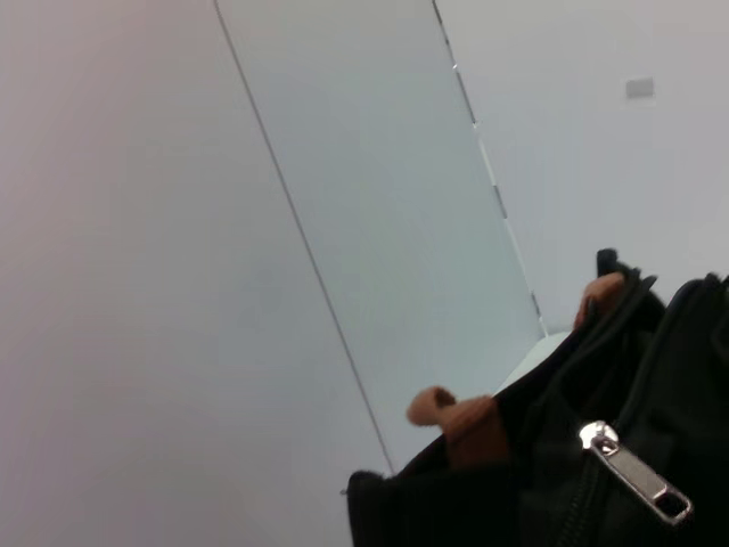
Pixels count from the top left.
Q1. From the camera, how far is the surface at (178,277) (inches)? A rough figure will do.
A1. 21 inches.

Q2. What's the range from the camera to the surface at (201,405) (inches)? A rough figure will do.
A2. 21 inches.

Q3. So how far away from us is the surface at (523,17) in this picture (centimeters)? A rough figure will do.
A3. 85 centimeters.

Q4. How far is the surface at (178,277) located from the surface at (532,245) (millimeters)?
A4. 565 millimeters.

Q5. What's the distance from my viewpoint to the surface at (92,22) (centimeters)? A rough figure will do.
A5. 52 centimeters.

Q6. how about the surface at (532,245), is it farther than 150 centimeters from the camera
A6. No.

